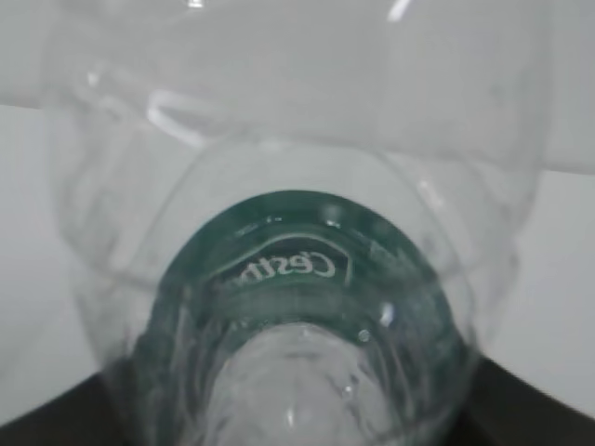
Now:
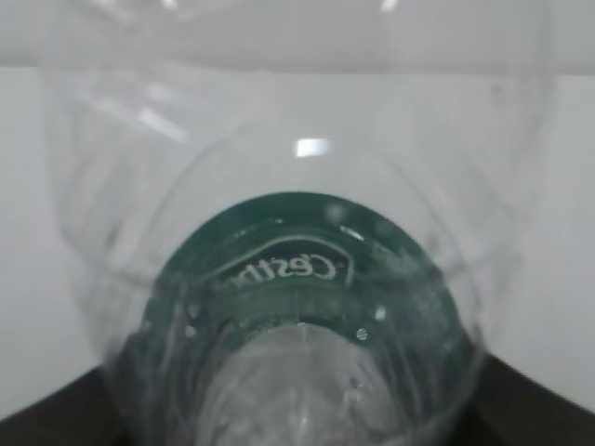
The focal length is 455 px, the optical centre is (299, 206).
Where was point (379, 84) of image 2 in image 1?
[345, 159]
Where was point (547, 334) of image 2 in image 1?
hidden
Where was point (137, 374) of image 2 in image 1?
on the gripper
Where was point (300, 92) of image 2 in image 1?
[282, 159]
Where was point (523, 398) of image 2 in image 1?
on the gripper
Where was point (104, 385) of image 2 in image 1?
on the gripper
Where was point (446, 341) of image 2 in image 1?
on the gripper
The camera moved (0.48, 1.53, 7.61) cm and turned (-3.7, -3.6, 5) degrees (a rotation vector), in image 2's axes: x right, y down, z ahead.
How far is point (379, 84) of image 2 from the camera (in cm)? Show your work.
Match in image 1: (345, 159)
Lens distortion: small
Without the rotation = (345, 159) rotated by (3.7, 3.6, -5) degrees = (369, 123)
Disparity in y = 123 − 84 = 39 px
Pixels from centre = 123 − 206 = -83 px
Depth = (focal length × move down − pixels from centre × move ahead) ÷ disparity = (455 × 1.53 − (-83) × 7.61) ÷ 39 = (696.15 − (-631.63)) ÷ 39 = 1327.78 ÷ 39 = 34.0 cm
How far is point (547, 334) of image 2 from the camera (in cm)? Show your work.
Match in image 1: hidden, so can't triangulate
Depth ≈ 15.9 cm
